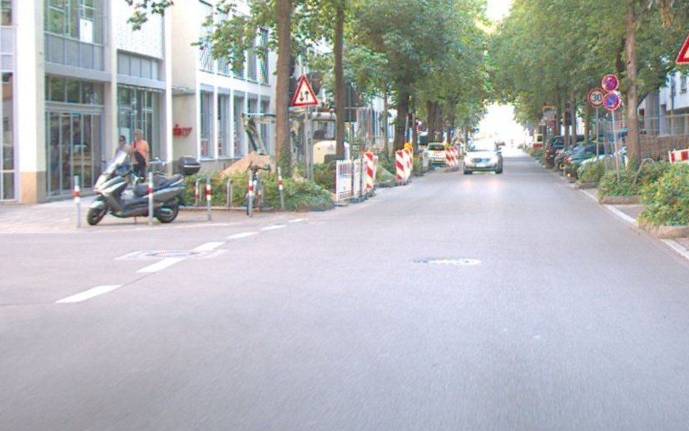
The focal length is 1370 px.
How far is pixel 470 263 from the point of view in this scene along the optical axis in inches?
643

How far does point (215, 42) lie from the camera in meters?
44.0

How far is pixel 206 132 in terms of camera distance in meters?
53.5

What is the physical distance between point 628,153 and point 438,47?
18.4 m

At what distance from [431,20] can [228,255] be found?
39.8 m

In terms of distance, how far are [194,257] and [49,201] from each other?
17.6m

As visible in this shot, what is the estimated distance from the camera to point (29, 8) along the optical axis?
111 ft

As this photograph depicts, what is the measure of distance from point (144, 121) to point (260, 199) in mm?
13904

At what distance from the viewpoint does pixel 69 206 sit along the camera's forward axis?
109ft

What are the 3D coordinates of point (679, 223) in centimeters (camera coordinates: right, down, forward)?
(521, 13, 2100)

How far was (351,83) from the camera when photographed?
50.2 meters

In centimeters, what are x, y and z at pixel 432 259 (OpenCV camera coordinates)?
(107, 52, 1692)

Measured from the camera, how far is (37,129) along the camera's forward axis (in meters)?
34.0

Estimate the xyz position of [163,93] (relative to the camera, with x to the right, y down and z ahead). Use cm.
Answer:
(-591, -387, 4655)

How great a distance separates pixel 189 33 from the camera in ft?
167

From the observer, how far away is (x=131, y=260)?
18.0 meters
